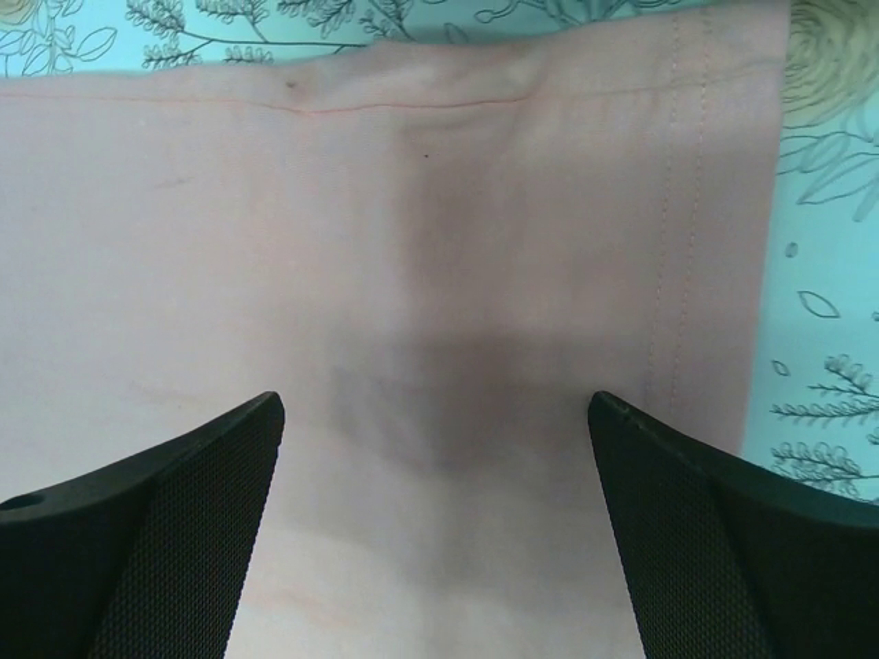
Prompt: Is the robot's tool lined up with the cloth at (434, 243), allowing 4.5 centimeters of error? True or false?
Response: true

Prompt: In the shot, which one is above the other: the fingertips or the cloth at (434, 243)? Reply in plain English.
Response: The cloth at (434, 243) appears above the fingertips in the shot.

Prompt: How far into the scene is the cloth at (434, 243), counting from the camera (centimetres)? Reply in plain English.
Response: Somewhere near 15.9 centimeters.

